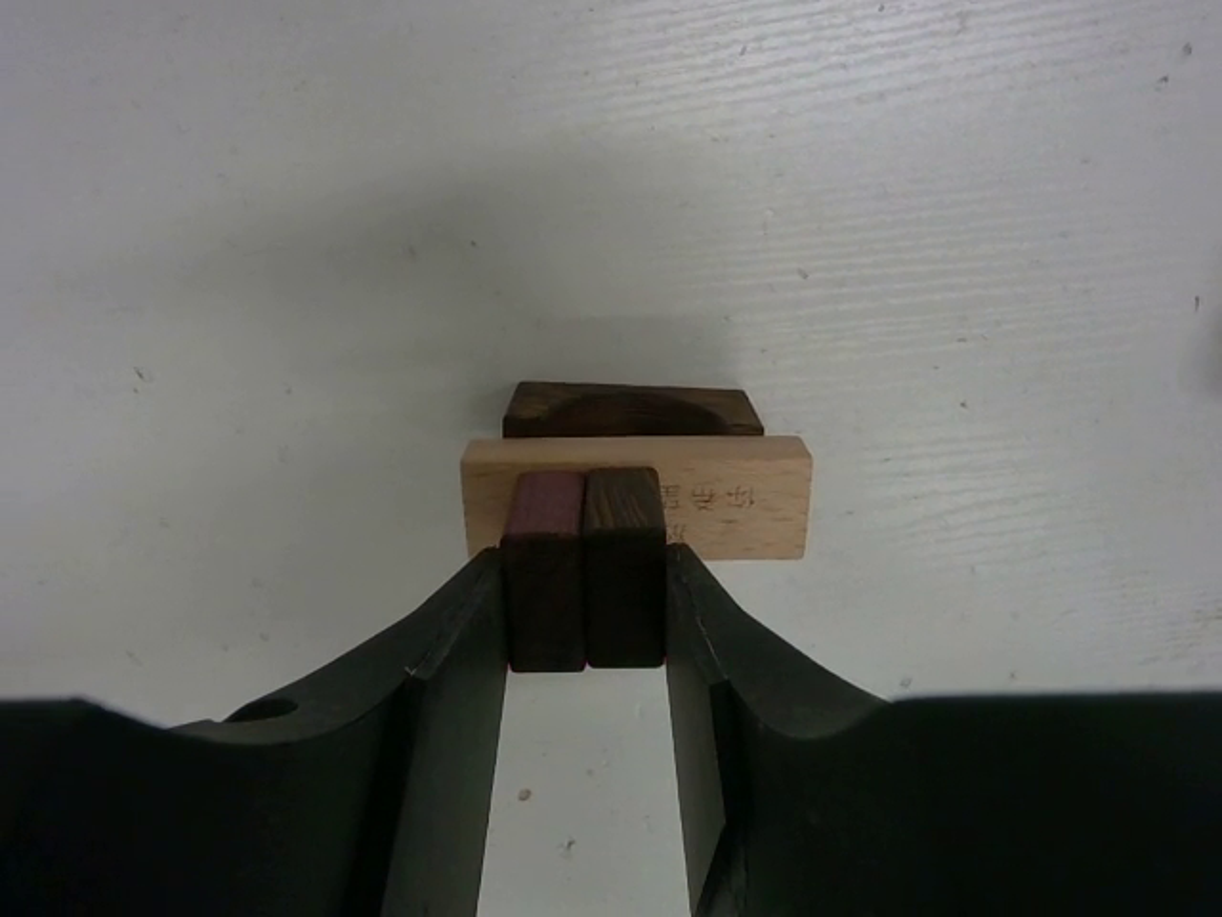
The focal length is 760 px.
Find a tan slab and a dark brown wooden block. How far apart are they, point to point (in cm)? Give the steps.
Tan slab: at (736, 491), depth ~ 16.2 cm
Dark brown wooden block: at (625, 524), depth ~ 13.4 cm
Offset in the image plane ~ 2.5 cm
Depth offset = 16.2 - 13.4 = 2.8 cm
Total distance = sqrt(offset in the image plane**2 + depth offset**2) = sqrt(2.5**2 + 2.8**2) = 3.8 cm
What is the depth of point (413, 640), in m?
0.096
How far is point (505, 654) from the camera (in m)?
0.137
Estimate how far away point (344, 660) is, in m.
0.091
